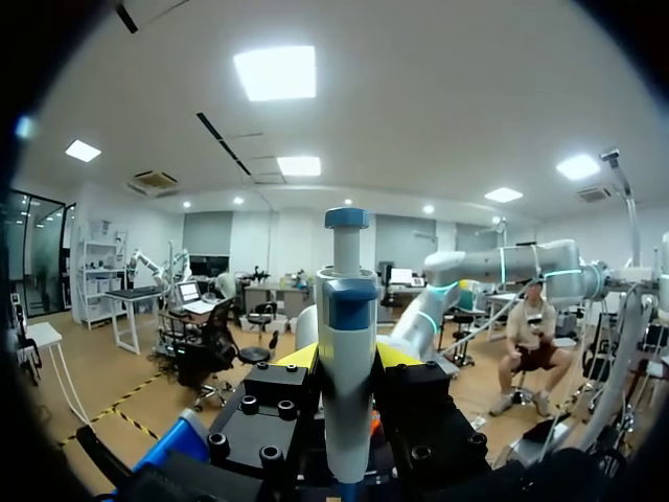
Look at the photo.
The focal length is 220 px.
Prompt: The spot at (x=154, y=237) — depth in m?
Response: Estimated at 3.87 m.

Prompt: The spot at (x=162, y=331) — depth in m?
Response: Estimated at 2.21 m.

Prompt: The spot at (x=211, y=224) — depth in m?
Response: Estimated at 4.99 m.

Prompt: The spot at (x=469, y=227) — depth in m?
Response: Estimated at 5.69 m.

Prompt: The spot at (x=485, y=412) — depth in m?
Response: Estimated at 1.29 m.

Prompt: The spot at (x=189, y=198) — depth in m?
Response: Estimated at 3.67 m.

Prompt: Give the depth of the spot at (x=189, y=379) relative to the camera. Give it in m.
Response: Its depth is about 1.53 m.

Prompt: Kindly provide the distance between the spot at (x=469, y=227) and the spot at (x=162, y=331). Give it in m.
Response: That's roughly 7.36 m.

